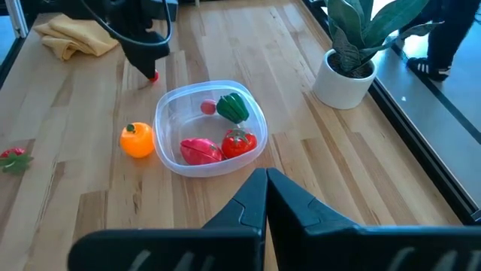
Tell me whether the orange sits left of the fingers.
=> Yes
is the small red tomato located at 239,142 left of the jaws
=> Yes
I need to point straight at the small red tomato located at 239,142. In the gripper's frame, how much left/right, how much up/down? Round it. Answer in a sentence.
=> To line the gripper up with the small red tomato located at 239,142 in its own frame, it should move 2cm to the left and 9cm down.
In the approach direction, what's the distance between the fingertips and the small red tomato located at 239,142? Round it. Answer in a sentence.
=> Depth-wise, along the approach, the small red tomato located at 239,142 lies in front of the fingers by 26cm.
